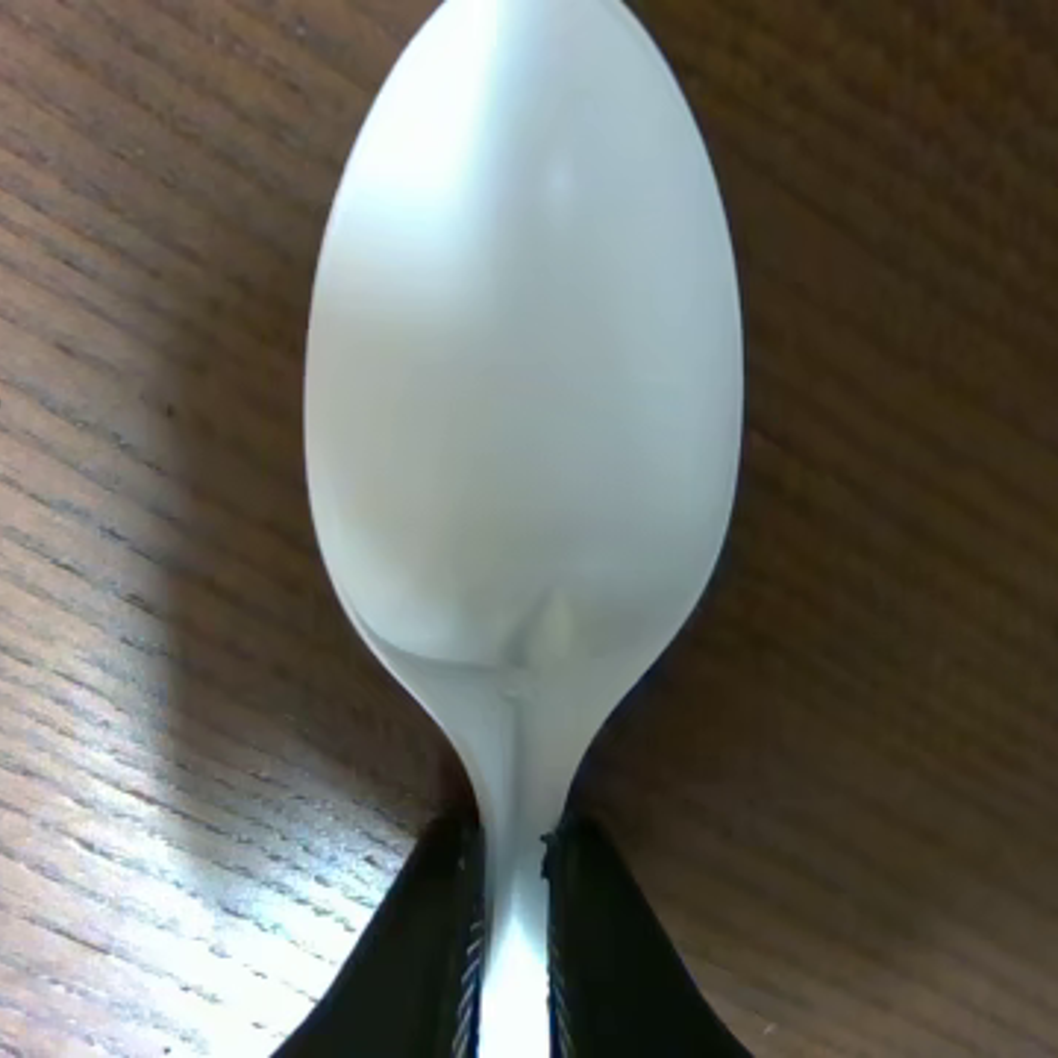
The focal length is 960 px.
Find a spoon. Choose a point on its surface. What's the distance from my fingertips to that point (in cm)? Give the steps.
Where the fingertips would meet: at (492, 869), depth ≈ 9.5 cm
Spoon: at (527, 368), depth ≈ 8.2 cm
Forward = object depth - fingertip depth = 8.2 - 9.5 = -1.3 cm
Right of the fingertips ≈ 0.3 cm
Down from the fingertips ≈ -4.8 cm
Straight-line distance = √(forward² + right² + down²) = √((-1.3)² + 0.3² + (-4.8)²) = 5.0 cm
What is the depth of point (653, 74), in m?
0.076
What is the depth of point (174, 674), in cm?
9.2
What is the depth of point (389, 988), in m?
0.061
